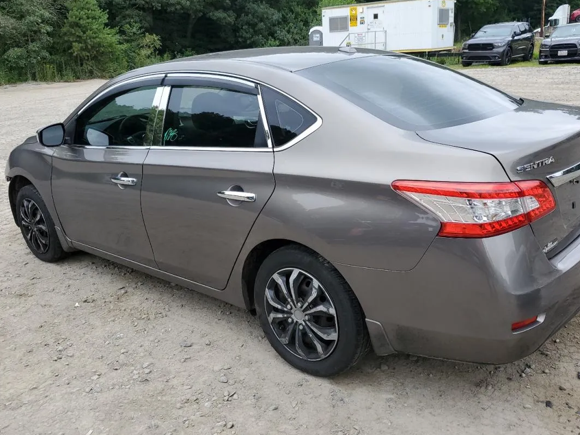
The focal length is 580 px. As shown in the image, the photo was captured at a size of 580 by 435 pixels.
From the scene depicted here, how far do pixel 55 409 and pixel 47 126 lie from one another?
7.56ft

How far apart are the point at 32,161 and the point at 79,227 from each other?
80 centimetres

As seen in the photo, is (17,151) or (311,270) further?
(17,151)

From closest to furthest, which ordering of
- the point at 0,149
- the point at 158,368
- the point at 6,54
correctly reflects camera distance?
the point at 158,368, the point at 0,149, the point at 6,54

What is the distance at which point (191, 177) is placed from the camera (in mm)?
3288

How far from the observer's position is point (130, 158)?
371 centimetres

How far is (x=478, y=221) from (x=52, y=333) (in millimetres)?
2790

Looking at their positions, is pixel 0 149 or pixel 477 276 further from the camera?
pixel 0 149

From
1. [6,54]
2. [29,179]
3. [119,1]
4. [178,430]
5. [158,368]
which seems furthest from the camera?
[119,1]

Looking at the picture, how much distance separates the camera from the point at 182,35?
42.7 m

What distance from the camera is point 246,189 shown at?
9.83 ft

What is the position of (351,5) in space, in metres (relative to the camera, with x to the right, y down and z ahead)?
(3.29, -11.31, 30.80)

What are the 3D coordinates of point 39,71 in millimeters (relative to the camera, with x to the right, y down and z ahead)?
(-11493, -6698, 26676)

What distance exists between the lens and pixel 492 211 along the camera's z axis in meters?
2.28

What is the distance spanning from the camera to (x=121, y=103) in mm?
3961

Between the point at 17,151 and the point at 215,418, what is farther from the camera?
the point at 17,151

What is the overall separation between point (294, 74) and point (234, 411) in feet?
5.72

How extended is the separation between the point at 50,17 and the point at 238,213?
90.7 ft

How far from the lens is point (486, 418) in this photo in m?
2.66

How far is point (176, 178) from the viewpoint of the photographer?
3.38 meters

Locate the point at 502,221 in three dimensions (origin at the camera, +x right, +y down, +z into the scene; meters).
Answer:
(0.84, 0.02, 2.29)

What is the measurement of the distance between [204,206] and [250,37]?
42145 mm

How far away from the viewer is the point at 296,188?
2.78 meters
